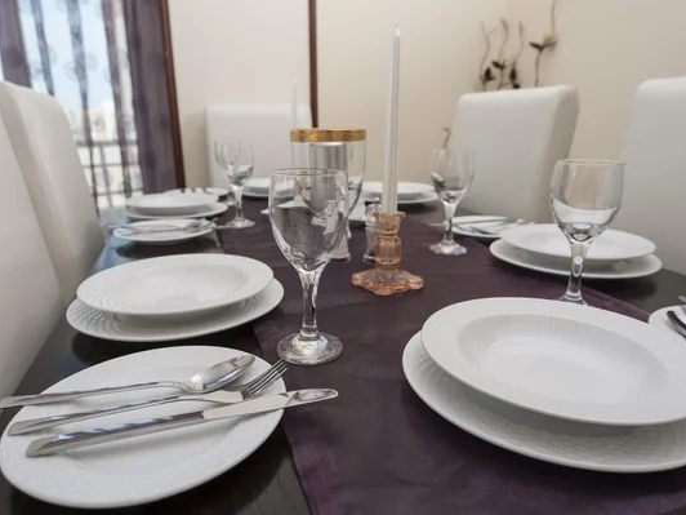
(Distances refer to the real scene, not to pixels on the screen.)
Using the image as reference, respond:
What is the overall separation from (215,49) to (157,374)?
2.20m

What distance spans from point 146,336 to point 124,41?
2.23 meters

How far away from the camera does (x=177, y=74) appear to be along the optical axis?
2.25m

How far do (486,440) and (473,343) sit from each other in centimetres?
15

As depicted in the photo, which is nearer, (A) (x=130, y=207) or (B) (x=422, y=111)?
(A) (x=130, y=207)

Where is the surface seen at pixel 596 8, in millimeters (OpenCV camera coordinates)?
(1113, -1093, 2072)

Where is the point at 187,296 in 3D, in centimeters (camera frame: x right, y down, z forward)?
(-22, 5, 66)

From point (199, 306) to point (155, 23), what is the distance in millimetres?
2189

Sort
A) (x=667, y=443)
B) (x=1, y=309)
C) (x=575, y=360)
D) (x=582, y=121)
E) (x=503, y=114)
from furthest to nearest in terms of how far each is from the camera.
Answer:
(x=582, y=121) > (x=503, y=114) > (x=1, y=309) > (x=575, y=360) > (x=667, y=443)

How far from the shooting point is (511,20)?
8.64 feet

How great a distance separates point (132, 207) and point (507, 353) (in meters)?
1.05

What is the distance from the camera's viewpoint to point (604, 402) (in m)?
0.39

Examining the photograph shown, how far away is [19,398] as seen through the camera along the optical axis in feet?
1.21

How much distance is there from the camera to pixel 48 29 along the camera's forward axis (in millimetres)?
2123

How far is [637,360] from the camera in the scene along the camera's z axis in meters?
0.43

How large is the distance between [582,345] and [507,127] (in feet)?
3.70

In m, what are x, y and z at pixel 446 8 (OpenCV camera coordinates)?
(0.57, -1.36, 2.58)

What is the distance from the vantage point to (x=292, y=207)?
0.46m

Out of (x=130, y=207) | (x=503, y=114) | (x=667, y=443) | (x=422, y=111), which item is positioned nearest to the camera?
(x=667, y=443)

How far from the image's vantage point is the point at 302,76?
2436 millimetres

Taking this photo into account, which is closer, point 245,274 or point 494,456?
point 494,456

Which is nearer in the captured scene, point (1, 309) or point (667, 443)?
point (667, 443)

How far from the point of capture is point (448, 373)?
1.28ft
